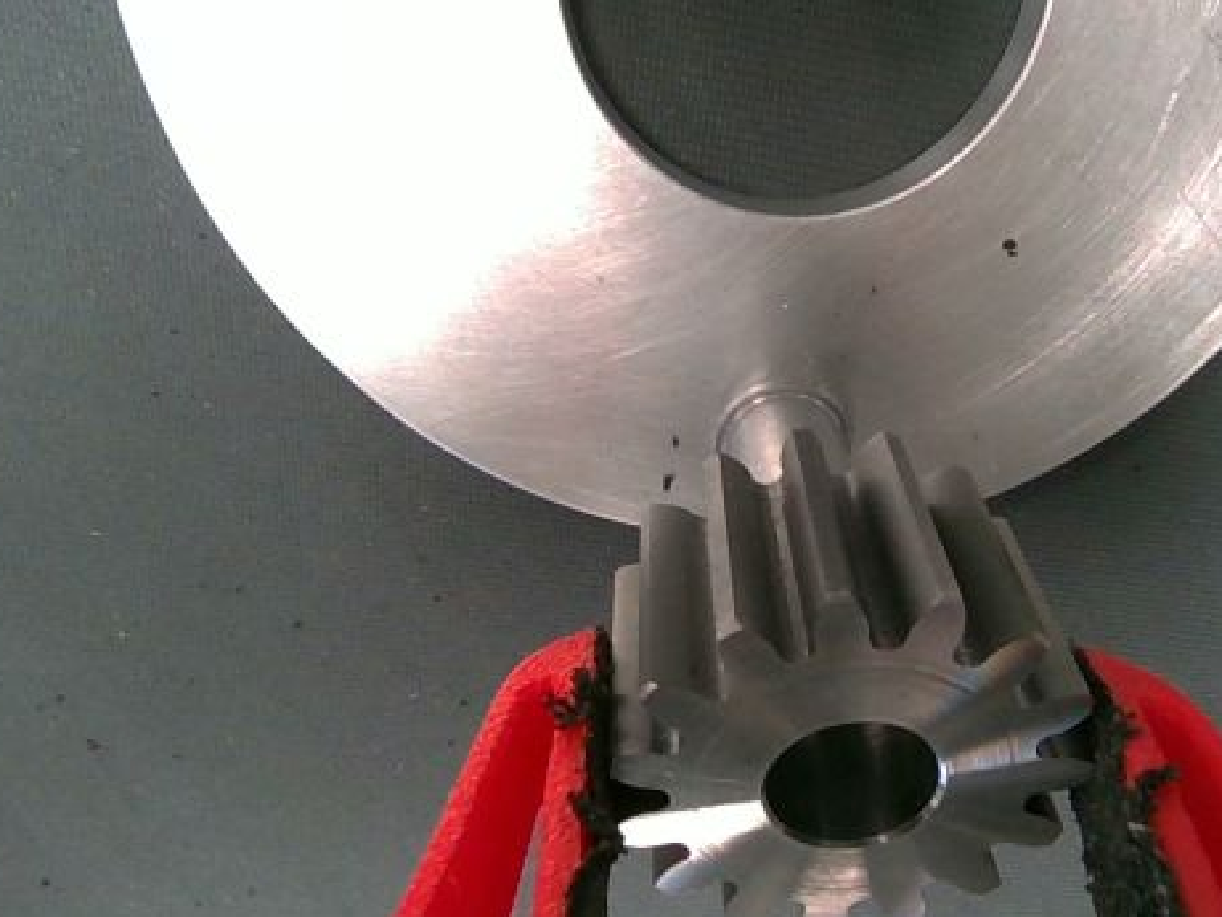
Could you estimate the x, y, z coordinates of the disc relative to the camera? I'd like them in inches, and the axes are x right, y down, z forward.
[-1.4, -1.2, 4.2]

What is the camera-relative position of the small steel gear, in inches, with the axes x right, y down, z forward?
[0.3, 0.8, 3.2]

